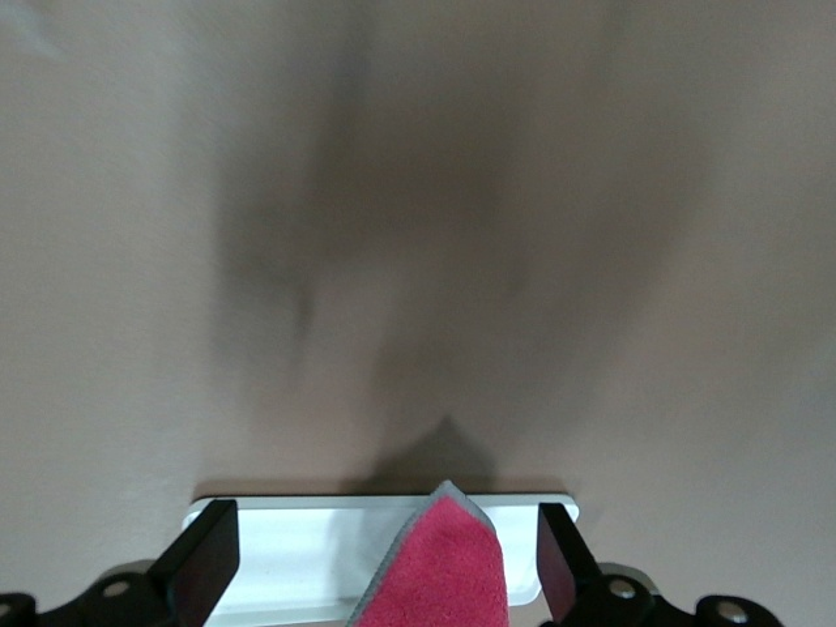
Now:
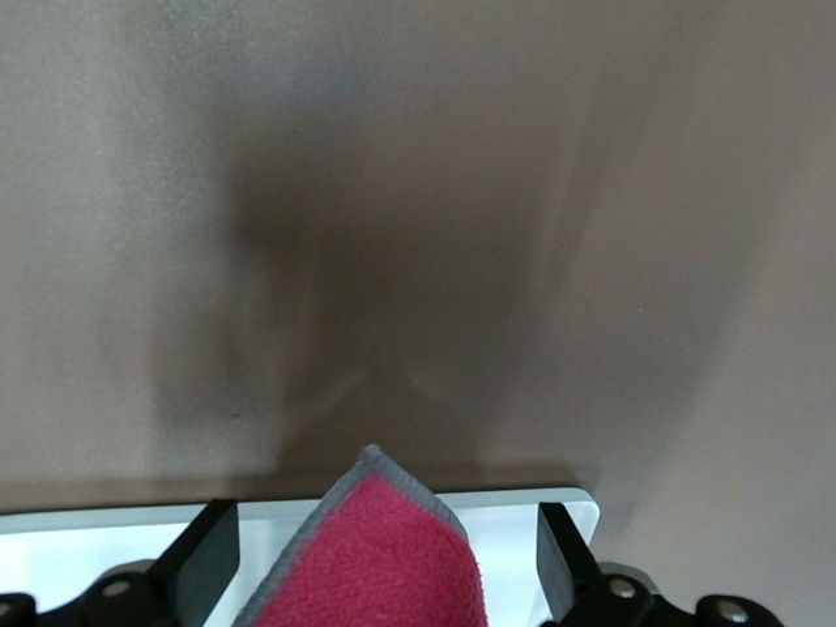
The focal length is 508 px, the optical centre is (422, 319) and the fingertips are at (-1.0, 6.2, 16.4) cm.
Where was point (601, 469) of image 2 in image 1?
[582, 480]
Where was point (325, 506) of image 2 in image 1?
[410, 525]
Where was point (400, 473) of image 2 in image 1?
[462, 499]
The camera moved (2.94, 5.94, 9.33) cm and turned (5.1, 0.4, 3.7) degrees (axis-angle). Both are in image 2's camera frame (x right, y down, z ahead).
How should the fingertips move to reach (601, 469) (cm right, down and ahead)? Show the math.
In image 1: (582, 480)
Lens distortion: small
With the camera's turn undone = (582, 480) rotated by (-5.1, -0.4, -3.7) degrees = (595, 520)
Parallax in y = 520 - 469 = 51 px
Pixels from centre = 520 - 319 = 201 px
Depth = (focal length * move down - pixels from centre * move ahead) / parallax = (508 * 5.94 - 201 * 9.33) / 51 = (3017.52 - 1875.33) / 51 = 1142.19 / 51 = 22.4 cm
Right of the camera = (x - centre x) * depth / focal length = (601 - 422) * 22.4 / 508 = 7.9 cm
Down from the camera = (y - centre y) * depth / focal length = (469 - 319) * 22.4 / 508 = 6.6 cm
Offset = (right, down, depth) - fingertips = (7.9, 6.6, 22.4) - (-1.0, 6.2, 16.4) = (8.9, 0.4, 6.0) cm
Is that point where the fingertips would close? no
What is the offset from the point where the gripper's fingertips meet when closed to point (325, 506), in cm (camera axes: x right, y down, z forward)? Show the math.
In image 1: (410, 525)
Lens distortion: small
With the camera's turn undone = (410, 525) rotated by (-5.1, -0.4, -3.7) degrees = (421, 580)
Parallax in x = 421 - 325 = 96 px
Pixels from centre = 421 - 422 = -1 px
Depth = (focal length * move right - pixels from centre * move ahead) / parallax = (508 * 2.94 - (-1) * 9.33) / 96 = (1493.52 - (-9.33)) / 96 = 1502.85 / 96 = 15.7 cm
Right of the camera = (x - centre x) * depth / focal length = (325 - 422) * 15.7 / 508 = -3.0 cm
Down from the camera = (y - centre y) * depth / focal length = (506 - 319) * 15.7 / 508 = 5.8 cm
Offset = (right, down, depth) - fingertips = (-3.0, 5.8, 15.7) - (-1.0, 6.2, 16.4) = (-2.0, -0.4, -0.7) cm
Is that point where the fingertips would close? yes
